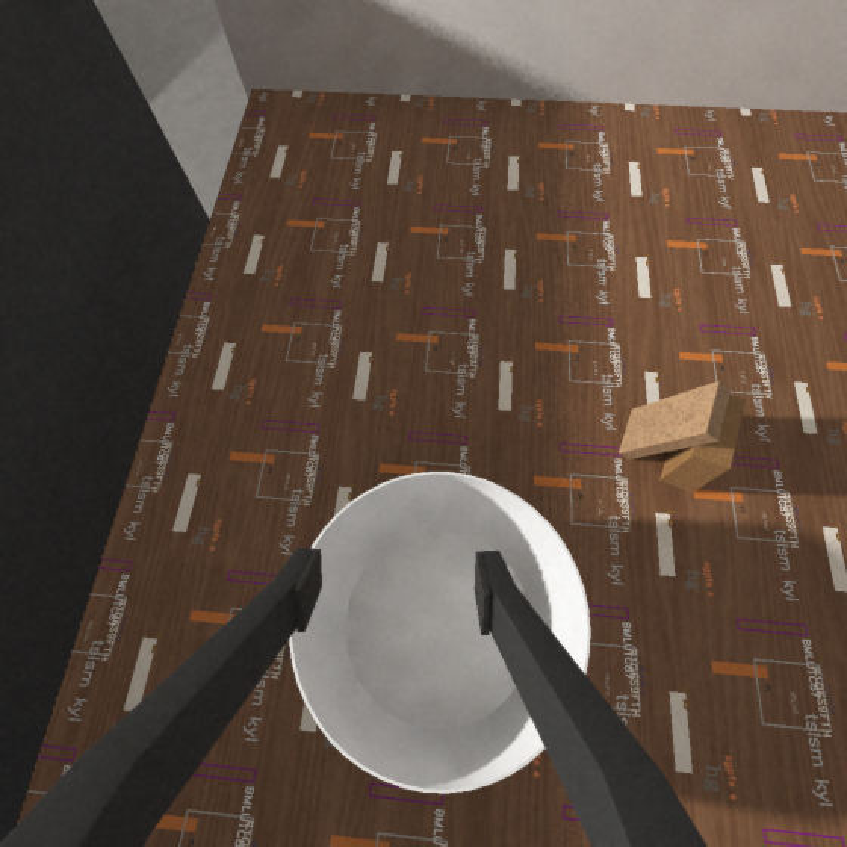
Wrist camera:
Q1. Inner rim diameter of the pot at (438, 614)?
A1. 0.201 meters

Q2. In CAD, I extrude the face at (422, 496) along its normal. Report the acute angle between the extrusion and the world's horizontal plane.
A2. 6 degrees

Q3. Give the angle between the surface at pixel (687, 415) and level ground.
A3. 66 degrees

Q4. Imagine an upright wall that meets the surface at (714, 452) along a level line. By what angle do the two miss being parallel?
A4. 89 degrees

